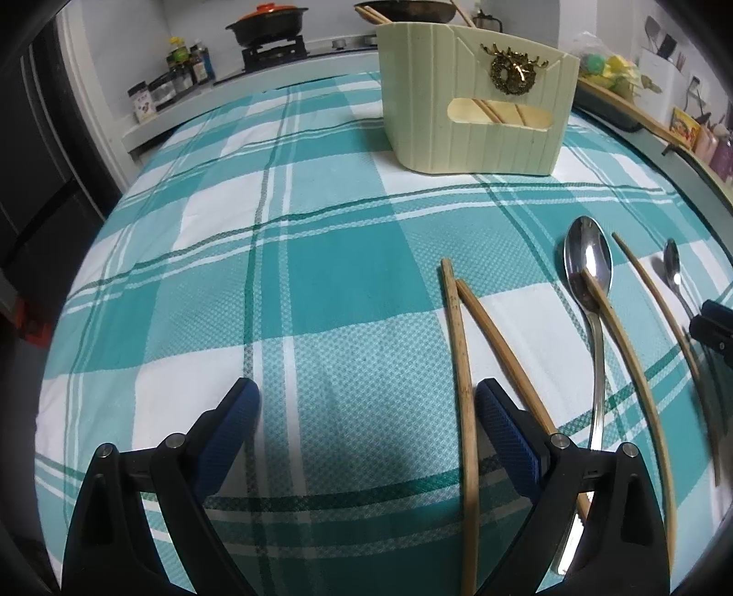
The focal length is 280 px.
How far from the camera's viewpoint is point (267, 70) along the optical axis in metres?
0.427

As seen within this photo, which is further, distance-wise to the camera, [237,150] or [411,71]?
[237,150]

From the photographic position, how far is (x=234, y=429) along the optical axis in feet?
0.292

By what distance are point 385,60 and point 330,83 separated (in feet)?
1.195

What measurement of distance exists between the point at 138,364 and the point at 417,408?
160mm

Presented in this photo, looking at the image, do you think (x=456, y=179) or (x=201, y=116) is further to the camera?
(x=201, y=116)

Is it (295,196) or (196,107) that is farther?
(196,107)

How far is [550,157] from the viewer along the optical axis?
0.603 feet

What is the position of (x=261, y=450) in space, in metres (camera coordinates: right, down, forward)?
(-0.043, 0.062, 0.103)

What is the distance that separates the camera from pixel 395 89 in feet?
0.546

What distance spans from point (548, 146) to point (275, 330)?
252 mm

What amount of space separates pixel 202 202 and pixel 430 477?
0.264 m

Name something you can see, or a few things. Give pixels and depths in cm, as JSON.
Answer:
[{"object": "large steel spoon", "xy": [591, 294], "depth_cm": 12.4}, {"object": "wooden chopstick", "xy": [465, 404], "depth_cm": 10.5}, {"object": "cream utensil holder", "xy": [472, 106], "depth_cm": 15.4}]

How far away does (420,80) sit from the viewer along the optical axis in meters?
0.142

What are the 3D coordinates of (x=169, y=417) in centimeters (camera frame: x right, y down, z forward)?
(-9.9, 5.8, 11.1)

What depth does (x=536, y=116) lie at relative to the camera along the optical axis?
6.08 inches

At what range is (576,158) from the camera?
0.225 metres

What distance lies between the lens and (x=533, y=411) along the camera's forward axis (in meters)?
0.099
